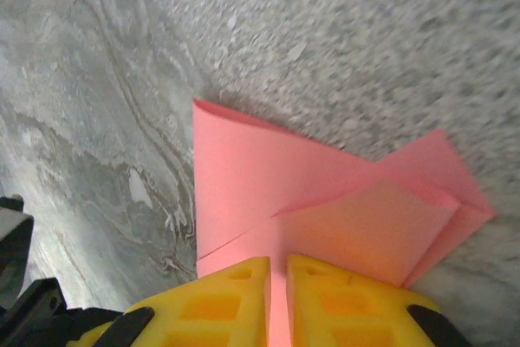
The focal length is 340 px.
fingertip distance (the folded layers at (260, 177)):
27 millimeters
